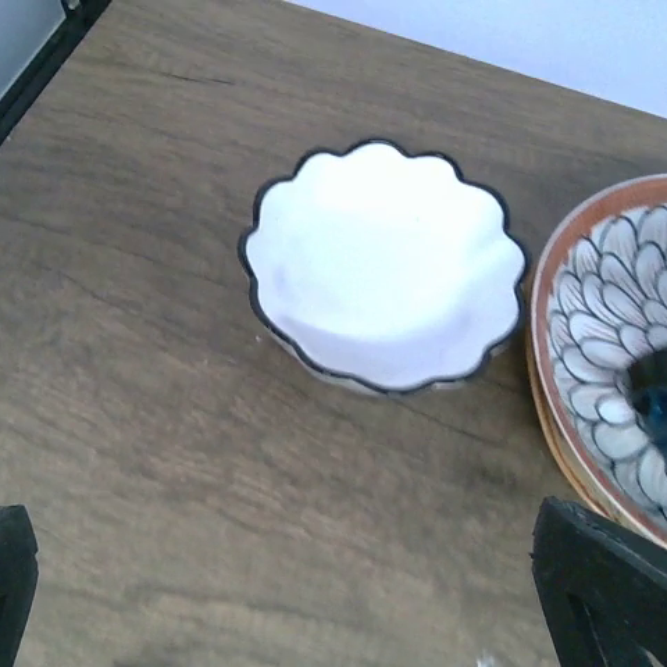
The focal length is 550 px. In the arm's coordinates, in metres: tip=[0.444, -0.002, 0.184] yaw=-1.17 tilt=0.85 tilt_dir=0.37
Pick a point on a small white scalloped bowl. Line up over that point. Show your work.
Small white scalloped bowl: pixel (384, 264)
Spot straight below the gripper: (272, 562)
Offset right in the image ≈ 0.061 m
Offset up in the image ≈ 0.152 m
Image right, in the arm's axes = (cos(yaw), sin(yaw)) = (cos(-1.17), sin(-1.17)) = (0.390, -0.921)
Image up, in the arm's axes = (-sin(yaw), cos(yaw)) = (0.921, 0.390)
Move = offset right * image right + offset up * image up = 0.061 * (0.390, -0.921) + 0.152 * (0.921, 0.390) = (0.164, 0.003) m
New position = tip + move = (0.444, -0.002) + (0.164, 0.003) = (0.608, 0.001) m
Distance to move = sqrt(0.164^2 + 0.003^2) = 0.164 m
Lined up to begin with (within 0.02 m)? 0.164 >= 0.02, so no
